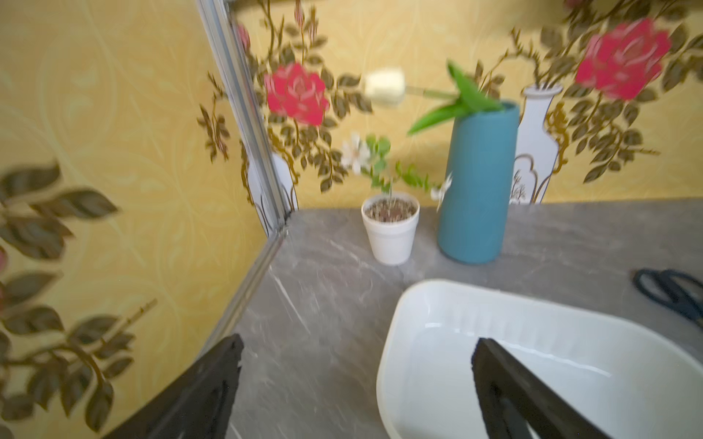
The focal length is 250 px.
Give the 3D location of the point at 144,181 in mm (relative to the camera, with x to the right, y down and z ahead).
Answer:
(-261, -36, 306)

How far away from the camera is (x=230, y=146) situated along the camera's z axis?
457 millimetres

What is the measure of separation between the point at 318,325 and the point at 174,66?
1.297ft

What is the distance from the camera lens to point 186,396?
2.63 inches

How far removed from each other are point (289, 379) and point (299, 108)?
0.427 meters

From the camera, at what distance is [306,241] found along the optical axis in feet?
1.598

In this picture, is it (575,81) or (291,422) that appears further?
(575,81)

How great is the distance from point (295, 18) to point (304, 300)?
428 mm

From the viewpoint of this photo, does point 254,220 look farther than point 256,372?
Yes

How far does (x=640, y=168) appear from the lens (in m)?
0.471

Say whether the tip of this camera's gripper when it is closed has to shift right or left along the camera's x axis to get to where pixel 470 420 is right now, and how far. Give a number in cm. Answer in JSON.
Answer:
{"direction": "right", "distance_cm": 11.2}

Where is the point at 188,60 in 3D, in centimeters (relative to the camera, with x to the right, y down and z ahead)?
(-24.8, -21.3, 36.7)

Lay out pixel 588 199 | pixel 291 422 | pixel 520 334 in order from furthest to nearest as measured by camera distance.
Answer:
pixel 588 199 > pixel 520 334 > pixel 291 422

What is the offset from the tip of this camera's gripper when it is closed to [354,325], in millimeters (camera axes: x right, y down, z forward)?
(2, 92, 234)

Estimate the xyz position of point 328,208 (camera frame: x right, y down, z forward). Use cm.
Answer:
(-5.7, -0.9, 58.0)

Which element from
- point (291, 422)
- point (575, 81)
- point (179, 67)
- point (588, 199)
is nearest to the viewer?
point (291, 422)

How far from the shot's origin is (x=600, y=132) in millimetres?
449

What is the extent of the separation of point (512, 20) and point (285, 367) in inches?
22.29

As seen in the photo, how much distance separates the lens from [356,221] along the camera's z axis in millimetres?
521

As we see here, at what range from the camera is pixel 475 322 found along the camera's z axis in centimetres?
30.3

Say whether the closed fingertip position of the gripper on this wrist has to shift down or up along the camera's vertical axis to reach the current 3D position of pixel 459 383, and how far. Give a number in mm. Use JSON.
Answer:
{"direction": "down", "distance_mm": 121}

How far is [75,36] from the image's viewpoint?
0.792ft

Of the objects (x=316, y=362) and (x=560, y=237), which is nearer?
(x=316, y=362)

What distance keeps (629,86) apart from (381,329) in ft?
1.820

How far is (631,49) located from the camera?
386mm

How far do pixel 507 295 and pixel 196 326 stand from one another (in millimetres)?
425

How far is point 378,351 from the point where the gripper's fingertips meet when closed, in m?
0.233
